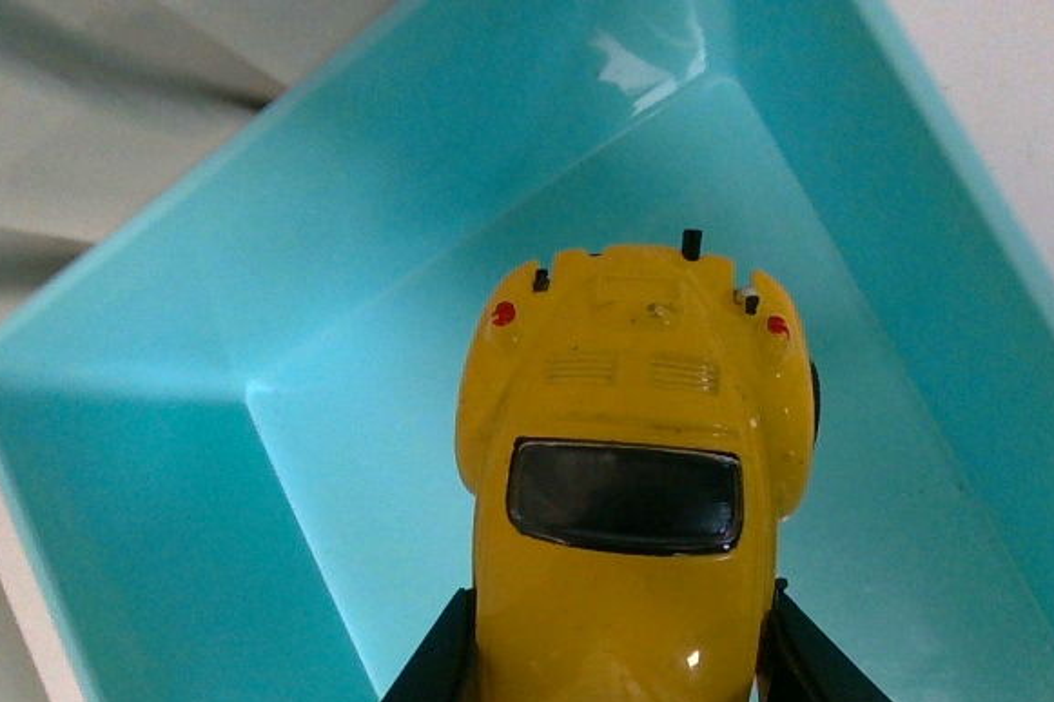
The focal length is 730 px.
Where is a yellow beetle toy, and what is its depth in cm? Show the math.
Pixel: (630, 545)
Edges: (475, 505), (775, 546)
Size in pixels = √((775 − 475)² + (546 − 505)²) = 303 px
Actual size ≈ 3.5 cm
Depth = focal length × actual size / size in pixels = 730 × 3.5 / 303 = 8.4 cm
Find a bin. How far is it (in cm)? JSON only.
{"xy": [124, 526], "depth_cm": 21.5}
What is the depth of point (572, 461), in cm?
8.2
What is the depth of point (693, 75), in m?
0.23
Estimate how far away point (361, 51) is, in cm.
16.7
